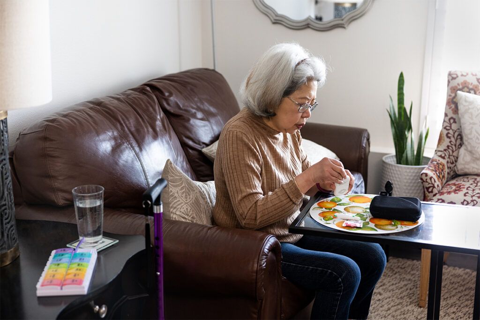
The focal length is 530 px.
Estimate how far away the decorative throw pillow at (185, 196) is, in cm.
182.2
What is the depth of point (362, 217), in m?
1.695
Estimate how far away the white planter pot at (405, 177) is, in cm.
289.8
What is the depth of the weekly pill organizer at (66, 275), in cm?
124.3
